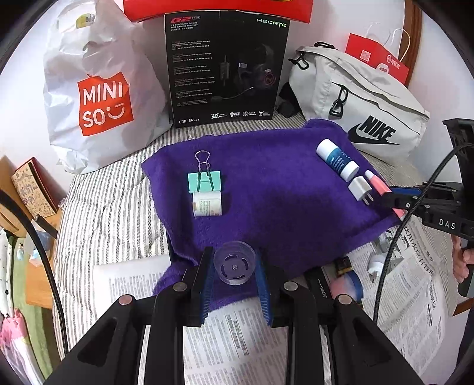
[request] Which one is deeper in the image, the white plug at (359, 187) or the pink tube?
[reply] the white plug
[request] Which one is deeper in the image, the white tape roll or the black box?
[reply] the black box
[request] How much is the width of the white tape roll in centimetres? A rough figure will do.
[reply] 3 centimeters
